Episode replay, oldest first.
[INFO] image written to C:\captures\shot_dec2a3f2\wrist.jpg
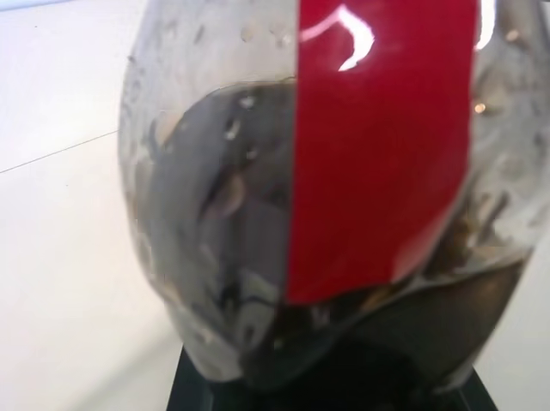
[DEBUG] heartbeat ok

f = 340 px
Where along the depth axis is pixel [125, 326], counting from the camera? 154 millimetres.
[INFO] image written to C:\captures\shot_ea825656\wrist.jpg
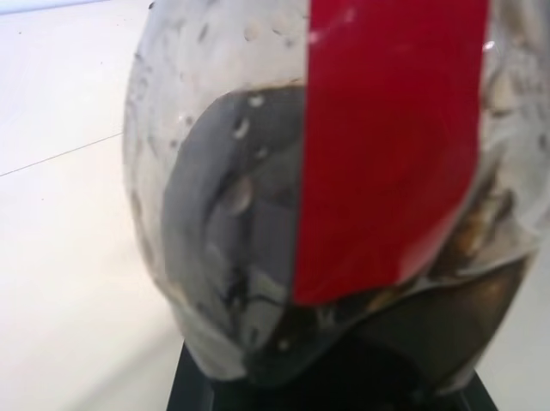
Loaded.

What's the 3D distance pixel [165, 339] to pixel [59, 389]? 43 millimetres.
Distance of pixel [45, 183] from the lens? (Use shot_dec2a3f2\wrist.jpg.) 219 millimetres.
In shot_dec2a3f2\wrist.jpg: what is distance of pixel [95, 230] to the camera 191 millimetres.
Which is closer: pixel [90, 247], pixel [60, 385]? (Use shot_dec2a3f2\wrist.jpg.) Pixel [60, 385].
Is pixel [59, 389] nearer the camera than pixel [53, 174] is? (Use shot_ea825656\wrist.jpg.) Yep.
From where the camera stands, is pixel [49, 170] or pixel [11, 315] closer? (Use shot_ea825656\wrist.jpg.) Pixel [11, 315].
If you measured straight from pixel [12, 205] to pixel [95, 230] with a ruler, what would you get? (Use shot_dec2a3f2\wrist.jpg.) 62 millimetres.
